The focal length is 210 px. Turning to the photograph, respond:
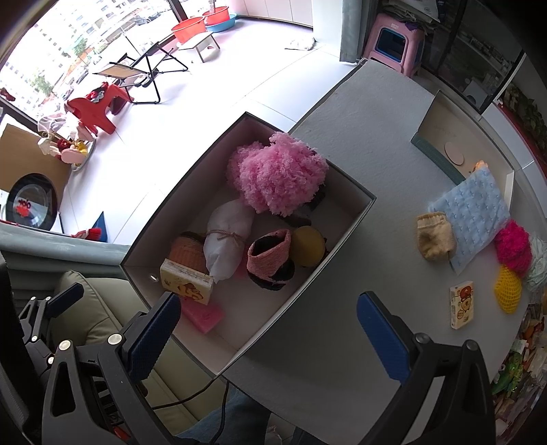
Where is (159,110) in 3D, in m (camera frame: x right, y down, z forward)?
(-0.755, -0.869, 1.132)

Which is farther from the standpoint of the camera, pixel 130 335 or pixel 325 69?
pixel 325 69

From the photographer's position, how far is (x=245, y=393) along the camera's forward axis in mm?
261

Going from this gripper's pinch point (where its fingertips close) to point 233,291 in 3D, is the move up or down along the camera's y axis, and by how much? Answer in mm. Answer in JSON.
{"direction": "down", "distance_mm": 43}

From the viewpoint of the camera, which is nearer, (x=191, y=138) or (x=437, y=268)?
(x=437, y=268)

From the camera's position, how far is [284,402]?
0.827 feet

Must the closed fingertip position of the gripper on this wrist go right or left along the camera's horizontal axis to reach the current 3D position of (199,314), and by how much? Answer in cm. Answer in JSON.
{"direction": "left", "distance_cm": 9.4}

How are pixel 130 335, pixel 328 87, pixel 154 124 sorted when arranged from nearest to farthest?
pixel 130 335 < pixel 328 87 < pixel 154 124

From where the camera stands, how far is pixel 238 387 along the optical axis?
0.866 feet

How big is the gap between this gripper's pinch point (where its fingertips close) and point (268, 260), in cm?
9.4

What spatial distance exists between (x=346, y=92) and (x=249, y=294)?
42.0 centimetres

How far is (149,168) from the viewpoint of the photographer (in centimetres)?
104.2

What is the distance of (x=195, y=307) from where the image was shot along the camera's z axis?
0.263m

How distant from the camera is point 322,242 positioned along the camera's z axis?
241mm

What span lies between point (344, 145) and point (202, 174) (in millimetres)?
233

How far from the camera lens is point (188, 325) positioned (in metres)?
0.251

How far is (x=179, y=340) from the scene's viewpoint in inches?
8.17

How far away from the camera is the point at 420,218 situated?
25.8 centimetres

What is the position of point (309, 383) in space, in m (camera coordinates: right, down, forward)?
(0.063, 0.221, 0.256)

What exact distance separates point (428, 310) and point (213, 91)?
144.8cm

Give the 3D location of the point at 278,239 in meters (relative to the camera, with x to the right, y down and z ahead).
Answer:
(0.012, 0.005, 0.239)

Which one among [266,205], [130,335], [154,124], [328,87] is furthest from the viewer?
[154,124]

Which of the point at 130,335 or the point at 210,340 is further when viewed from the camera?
the point at 210,340

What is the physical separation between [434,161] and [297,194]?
29.2cm

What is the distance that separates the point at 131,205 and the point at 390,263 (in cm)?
125.2

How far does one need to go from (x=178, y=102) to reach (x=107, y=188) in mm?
753

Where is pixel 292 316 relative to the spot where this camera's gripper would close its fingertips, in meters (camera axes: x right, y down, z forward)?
(0.034, 0.076, 0.150)
